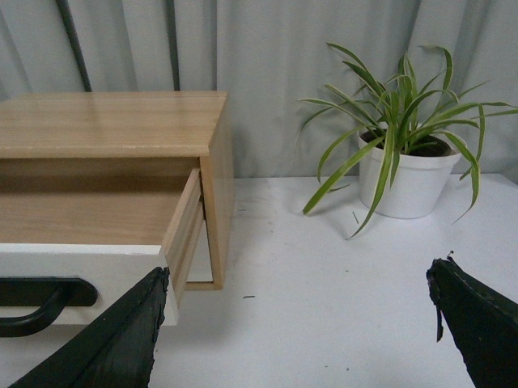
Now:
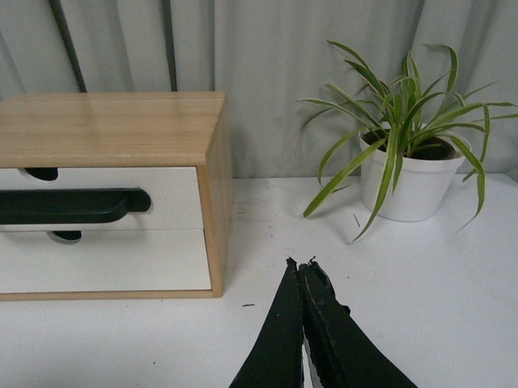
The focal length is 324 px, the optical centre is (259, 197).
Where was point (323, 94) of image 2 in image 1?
[322, 94]
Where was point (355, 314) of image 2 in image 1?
[354, 305]
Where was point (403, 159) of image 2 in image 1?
[400, 156]
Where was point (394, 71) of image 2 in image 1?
[391, 72]
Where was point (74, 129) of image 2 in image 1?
[81, 124]
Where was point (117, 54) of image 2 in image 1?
[122, 55]
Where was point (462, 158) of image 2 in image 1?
[458, 154]
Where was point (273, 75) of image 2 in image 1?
[274, 76]
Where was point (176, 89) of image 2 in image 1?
[178, 89]
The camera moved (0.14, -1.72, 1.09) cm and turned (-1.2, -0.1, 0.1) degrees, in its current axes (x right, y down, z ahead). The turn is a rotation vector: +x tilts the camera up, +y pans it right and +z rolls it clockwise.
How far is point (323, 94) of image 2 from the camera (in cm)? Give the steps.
Same point in image 1: (322, 94)
Lens distortion: small
Without the rotation = (322, 94) rotated by (1.2, 0.1, -0.1) degrees = (323, 86)
Shift in y = 86 - 94 = -8 px, too small to triangulate
Depth ~ 60.2 cm
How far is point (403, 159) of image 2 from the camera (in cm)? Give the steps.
Same point in image 1: (400, 156)
Lens distortion: small
Without the rotation = (400, 156) rotated by (1.2, 0.1, -0.1) degrees = (401, 149)
Shift in y = 149 - 159 = -10 px
Pixels from centre = 149 - 197 = -48 px
Depth = (focal length * move down - pixels from centre * move ahead) / shift = (324 * (-1.72) - (-48) * 1.09) / (-10) = (-557.28 - (-52.32)) / (-10) = -504.96 / (-10) = 50.5 cm
